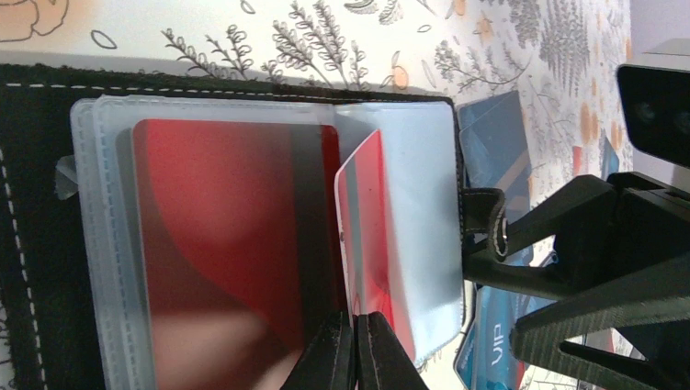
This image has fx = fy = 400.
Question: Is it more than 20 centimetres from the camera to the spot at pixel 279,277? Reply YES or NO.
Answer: NO

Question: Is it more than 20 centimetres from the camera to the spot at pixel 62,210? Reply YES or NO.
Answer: NO

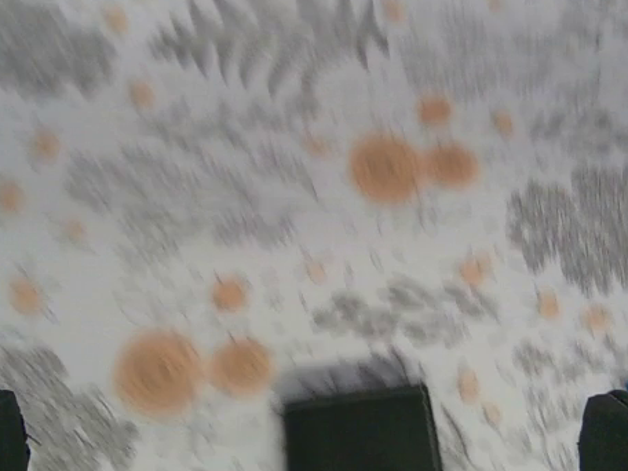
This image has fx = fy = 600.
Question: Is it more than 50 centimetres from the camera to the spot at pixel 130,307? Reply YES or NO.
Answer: NO

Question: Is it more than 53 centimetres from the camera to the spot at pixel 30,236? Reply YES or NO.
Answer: NO

